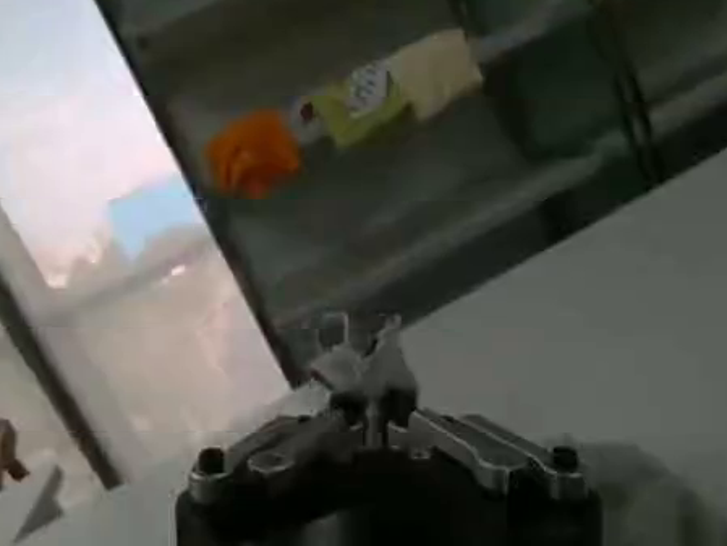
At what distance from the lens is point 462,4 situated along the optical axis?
1566 millimetres

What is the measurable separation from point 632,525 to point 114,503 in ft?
1.718

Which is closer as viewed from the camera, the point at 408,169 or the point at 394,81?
the point at 394,81

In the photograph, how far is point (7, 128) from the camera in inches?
59.05

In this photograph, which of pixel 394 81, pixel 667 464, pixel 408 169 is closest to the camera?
pixel 667 464

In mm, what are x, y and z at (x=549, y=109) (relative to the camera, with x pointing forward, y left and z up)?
(1470, -503, 445)

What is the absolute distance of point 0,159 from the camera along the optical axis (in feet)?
4.959

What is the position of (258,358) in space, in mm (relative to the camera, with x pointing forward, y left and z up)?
(1756, 351, -283)

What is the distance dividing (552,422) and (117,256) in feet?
5.004

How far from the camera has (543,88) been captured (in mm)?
1458

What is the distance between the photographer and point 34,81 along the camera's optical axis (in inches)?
58.75

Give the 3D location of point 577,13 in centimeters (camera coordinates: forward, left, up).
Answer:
(121.0, -47.7, 58.1)

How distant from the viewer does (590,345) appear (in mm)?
472

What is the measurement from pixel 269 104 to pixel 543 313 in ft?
3.785

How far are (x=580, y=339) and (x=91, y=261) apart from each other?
1.528m

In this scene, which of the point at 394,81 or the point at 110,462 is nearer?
the point at 394,81

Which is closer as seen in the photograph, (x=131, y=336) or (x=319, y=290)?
(x=319, y=290)

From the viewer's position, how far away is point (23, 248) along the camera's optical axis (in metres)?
1.562

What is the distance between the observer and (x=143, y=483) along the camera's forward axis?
0.592m

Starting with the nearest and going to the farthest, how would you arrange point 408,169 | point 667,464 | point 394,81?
1. point 667,464
2. point 394,81
3. point 408,169

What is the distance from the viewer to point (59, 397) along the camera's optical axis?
5.365ft

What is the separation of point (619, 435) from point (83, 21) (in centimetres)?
170.8

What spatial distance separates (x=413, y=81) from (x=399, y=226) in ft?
1.412
